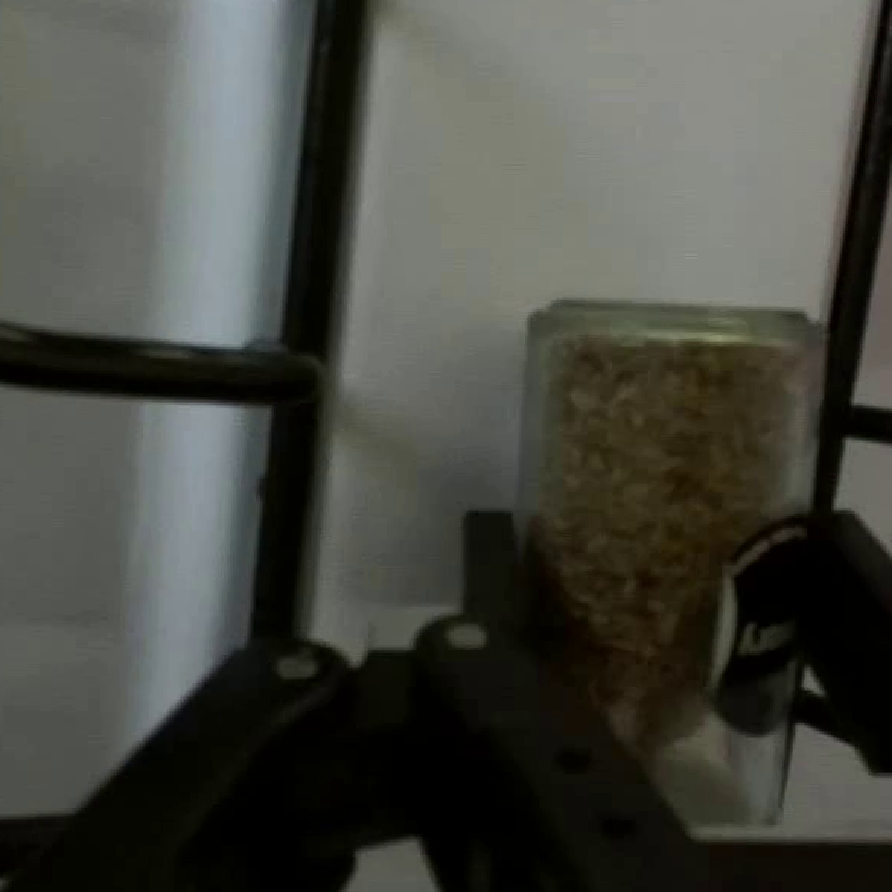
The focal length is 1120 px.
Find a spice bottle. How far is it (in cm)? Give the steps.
Location: (664, 440)
Endpoints: (651, 757), (676, 304)
Size in pixels = √((676 − 651)² + (757 − 304)²) = 454 px
True size ≈ 5.9 cm
Distance from the camera = focal length × true size / size in pixels = 1120 × 5.9 / 454 = 14.6 cm
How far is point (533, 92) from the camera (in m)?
0.174
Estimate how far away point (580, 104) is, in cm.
17.8
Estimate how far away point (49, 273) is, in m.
0.168
